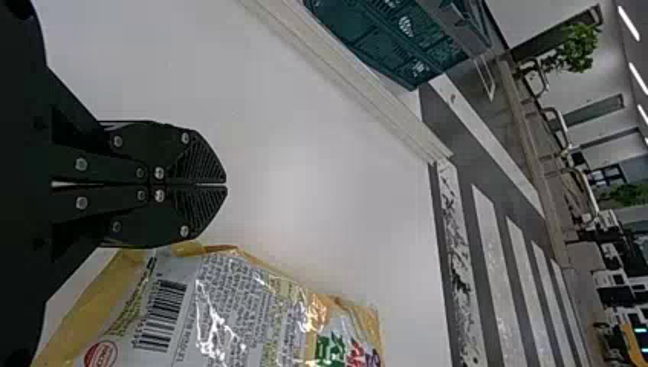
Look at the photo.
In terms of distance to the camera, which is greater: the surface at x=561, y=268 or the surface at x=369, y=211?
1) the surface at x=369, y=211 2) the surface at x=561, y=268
2) the surface at x=561, y=268
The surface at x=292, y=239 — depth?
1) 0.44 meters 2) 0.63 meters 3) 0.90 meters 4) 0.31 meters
4) 0.31 meters
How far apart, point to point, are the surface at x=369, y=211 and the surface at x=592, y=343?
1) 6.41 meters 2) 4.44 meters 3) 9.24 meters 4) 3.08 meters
1) 6.41 meters
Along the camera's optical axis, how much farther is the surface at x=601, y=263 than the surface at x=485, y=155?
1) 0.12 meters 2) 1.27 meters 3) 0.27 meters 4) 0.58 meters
2) 1.27 meters
